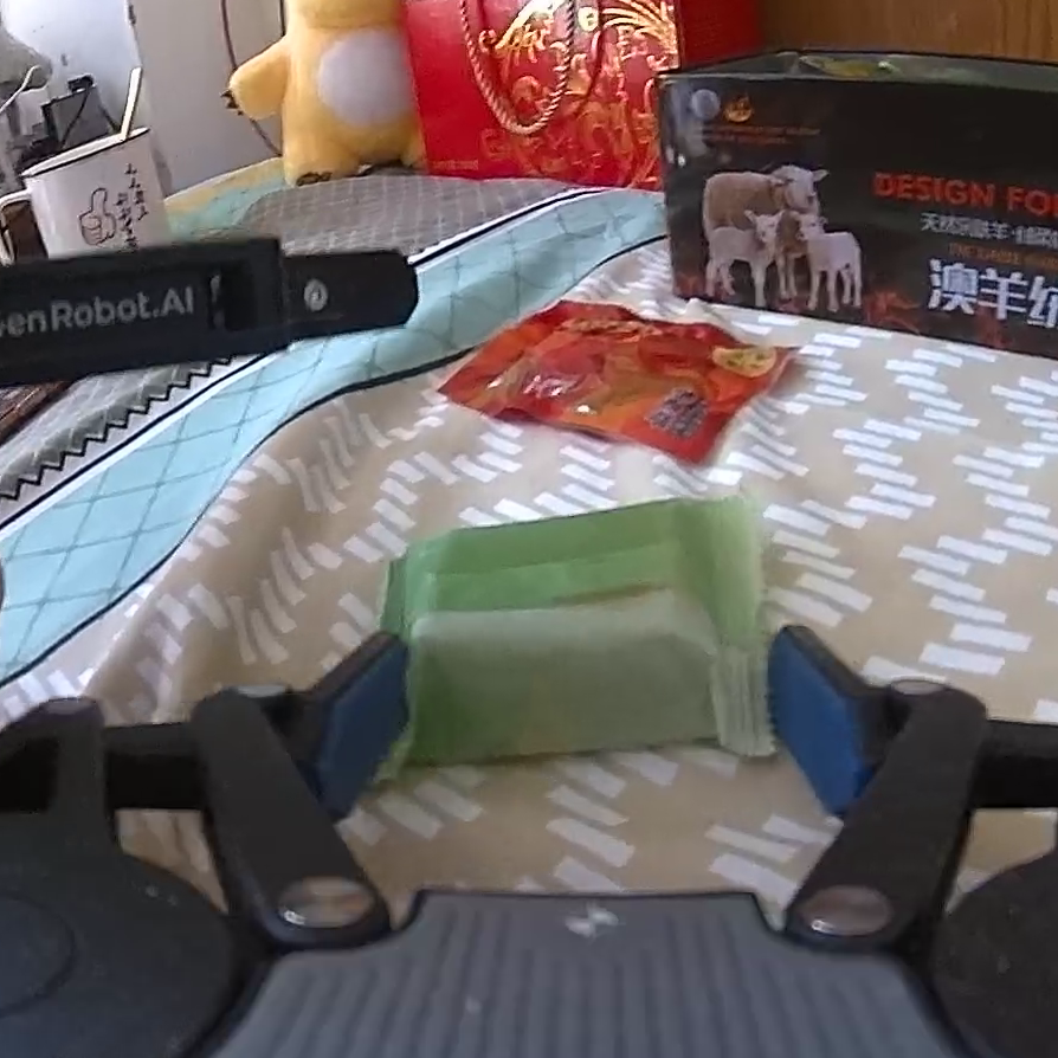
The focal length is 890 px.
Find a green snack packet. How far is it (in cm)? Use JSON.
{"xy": [617, 629], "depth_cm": 12.8}
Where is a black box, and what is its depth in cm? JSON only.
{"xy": [1057, 212], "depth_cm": 22.7}
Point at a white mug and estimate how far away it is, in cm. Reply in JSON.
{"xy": [97, 195], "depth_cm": 45.6}
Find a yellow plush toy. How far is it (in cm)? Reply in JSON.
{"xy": [341, 94], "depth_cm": 56.5}
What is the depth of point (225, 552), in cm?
19.8
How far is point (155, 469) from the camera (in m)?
0.268
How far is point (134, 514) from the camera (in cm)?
24.8
